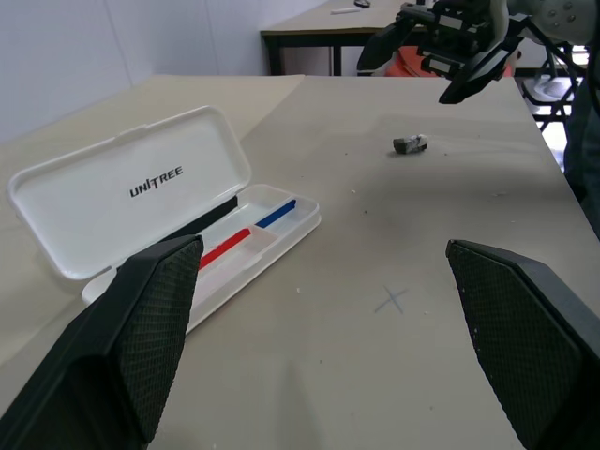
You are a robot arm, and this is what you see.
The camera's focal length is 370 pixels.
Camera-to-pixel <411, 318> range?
23.8 cm
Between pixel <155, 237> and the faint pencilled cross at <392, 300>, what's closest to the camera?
the faint pencilled cross at <392, 300>
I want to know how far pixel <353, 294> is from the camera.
25.8 cm
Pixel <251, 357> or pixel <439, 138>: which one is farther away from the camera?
pixel <439, 138>
